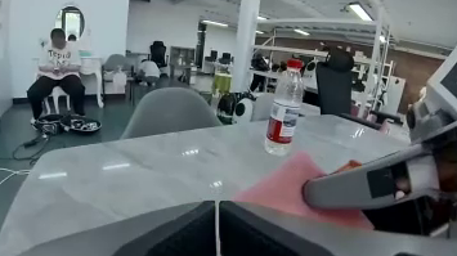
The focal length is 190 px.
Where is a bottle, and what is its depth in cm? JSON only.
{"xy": [290, 85], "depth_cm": 41.2}
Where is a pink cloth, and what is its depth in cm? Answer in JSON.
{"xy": [279, 191], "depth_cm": 16.6}
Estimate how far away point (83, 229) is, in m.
0.193
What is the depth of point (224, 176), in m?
0.349
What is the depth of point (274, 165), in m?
0.405
